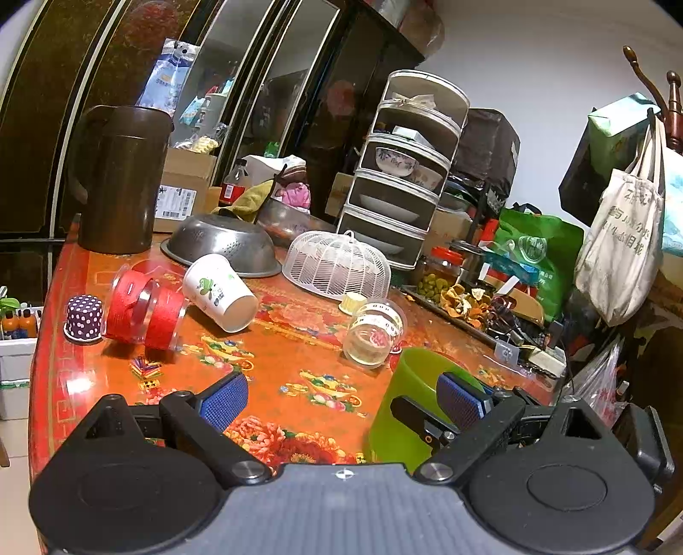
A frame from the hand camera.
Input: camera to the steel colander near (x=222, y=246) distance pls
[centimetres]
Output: approx. 52.4 cm
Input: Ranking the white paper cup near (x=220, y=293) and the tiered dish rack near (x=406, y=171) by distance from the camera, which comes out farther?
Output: the tiered dish rack
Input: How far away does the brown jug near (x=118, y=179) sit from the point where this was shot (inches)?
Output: approx. 15.6 in
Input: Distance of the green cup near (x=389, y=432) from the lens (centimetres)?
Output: approx. 21.0 cm
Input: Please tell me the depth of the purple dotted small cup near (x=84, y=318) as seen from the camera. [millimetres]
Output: approx. 222 mm
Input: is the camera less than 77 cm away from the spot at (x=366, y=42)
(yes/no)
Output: no
